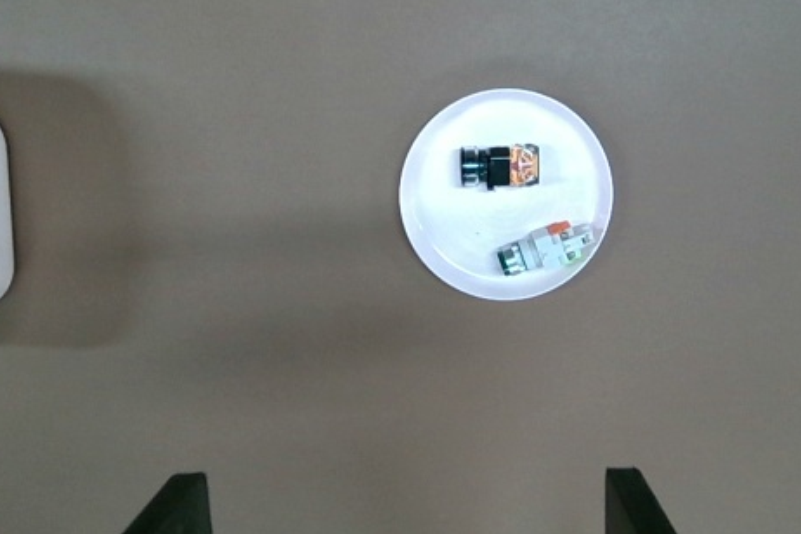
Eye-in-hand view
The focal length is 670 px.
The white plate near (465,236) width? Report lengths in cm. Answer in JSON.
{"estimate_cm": 18.5}
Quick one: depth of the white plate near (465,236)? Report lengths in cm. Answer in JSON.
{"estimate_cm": 60.2}
